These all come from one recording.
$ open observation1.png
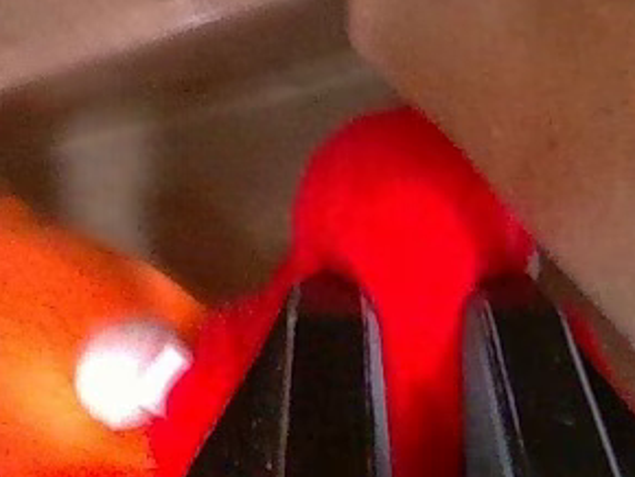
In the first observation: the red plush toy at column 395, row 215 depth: 3.4 inches
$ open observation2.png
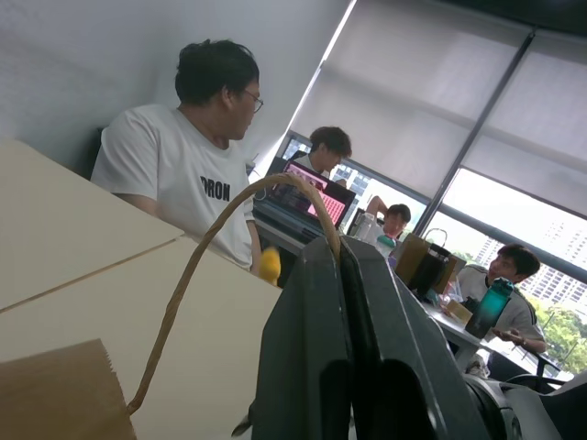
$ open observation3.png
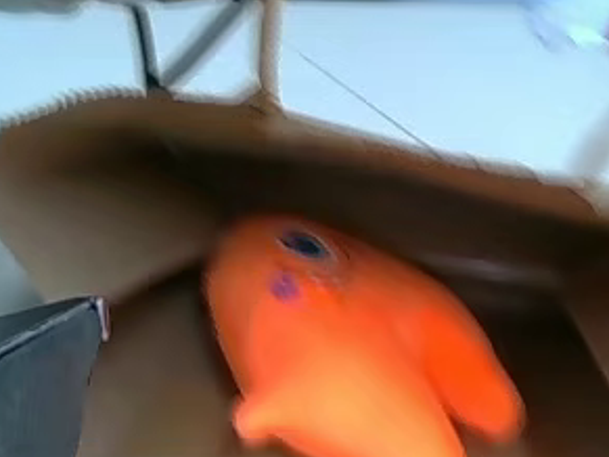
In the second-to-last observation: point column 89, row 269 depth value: 17.7 inches
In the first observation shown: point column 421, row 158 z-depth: 3.5 inches
